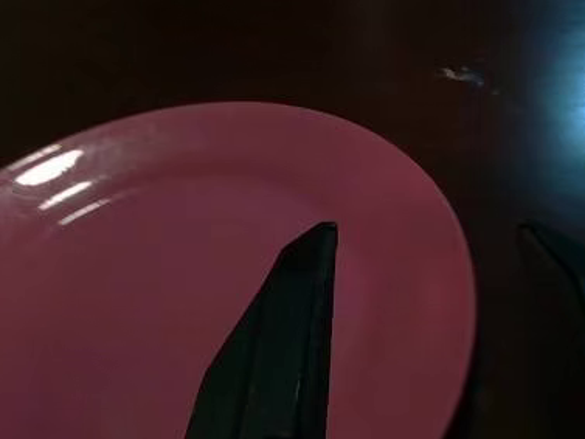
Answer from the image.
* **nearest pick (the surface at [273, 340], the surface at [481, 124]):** The surface at [273, 340]
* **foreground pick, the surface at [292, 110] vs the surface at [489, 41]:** The surface at [292, 110]
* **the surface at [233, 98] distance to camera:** 12.3 in
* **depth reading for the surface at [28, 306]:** 9.0 in
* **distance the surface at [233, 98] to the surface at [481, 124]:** 4.8 in
